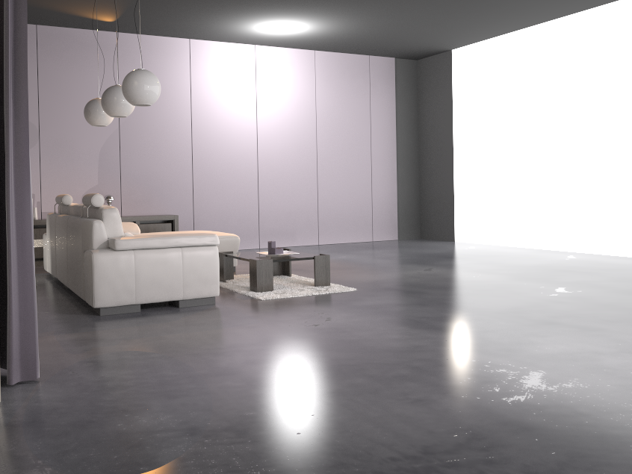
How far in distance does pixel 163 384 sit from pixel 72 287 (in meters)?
2.66

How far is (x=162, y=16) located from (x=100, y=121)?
196 cm

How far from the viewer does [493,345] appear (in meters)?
3.58

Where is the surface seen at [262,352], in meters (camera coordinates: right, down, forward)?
(-0.28, 0.61, 3.50)

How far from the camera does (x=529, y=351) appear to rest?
136 inches

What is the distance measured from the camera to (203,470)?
6.72 feet

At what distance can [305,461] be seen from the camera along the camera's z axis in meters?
2.11

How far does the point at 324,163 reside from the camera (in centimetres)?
1022

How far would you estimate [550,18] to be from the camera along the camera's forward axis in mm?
8436

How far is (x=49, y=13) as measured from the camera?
7.60 m

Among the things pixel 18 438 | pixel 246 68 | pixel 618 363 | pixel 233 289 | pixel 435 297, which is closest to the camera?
pixel 18 438

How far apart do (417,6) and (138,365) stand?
593 centimetres

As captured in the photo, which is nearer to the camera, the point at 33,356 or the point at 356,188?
the point at 33,356

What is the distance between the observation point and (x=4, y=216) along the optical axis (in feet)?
10.6

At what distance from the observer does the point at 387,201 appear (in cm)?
1083

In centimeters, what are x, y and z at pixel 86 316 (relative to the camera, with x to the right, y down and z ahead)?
(-160, 55, 459)

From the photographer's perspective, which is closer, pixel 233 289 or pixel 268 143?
pixel 233 289

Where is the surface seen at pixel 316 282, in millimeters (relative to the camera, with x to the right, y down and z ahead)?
(2, 391, 5741)

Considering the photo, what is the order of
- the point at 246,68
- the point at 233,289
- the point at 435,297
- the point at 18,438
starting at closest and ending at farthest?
the point at 18,438
the point at 435,297
the point at 233,289
the point at 246,68

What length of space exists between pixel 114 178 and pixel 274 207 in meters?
2.38

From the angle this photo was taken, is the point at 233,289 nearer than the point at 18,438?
No

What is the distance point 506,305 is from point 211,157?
18.4ft

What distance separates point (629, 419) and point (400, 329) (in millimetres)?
1697
